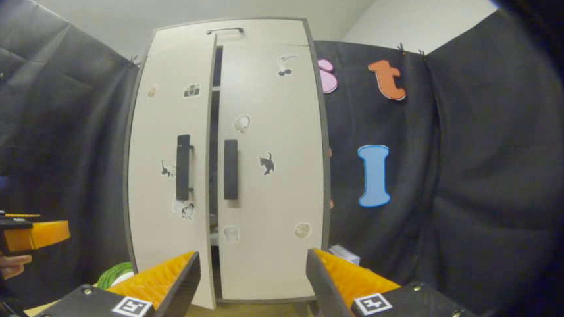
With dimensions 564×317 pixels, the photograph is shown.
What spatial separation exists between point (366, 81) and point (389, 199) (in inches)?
26.53

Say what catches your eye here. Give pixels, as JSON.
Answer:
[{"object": "shoe cabinet", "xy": [224, 168]}]

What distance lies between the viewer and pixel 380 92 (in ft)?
3.174

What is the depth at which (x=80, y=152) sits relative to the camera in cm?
72.5

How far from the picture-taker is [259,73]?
49.8cm

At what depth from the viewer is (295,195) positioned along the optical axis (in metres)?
0.476

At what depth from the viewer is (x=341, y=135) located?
0.951 m

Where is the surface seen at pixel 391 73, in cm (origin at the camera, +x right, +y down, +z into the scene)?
(62.9, -52.8, 97.5)

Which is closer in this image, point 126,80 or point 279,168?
point 279,168

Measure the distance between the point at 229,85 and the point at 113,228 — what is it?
1114 mm

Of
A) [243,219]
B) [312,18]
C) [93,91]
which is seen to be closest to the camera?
[243,219]

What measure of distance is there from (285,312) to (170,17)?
101.41 inches

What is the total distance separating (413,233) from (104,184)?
5.703 ft

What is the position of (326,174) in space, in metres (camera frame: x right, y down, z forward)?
(0.106, 0.043, 0.495)

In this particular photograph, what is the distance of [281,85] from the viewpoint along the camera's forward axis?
1.649 feet

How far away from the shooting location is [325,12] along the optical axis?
1700 mm

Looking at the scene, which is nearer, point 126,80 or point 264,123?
point 264,123

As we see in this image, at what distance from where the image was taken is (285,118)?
493mm
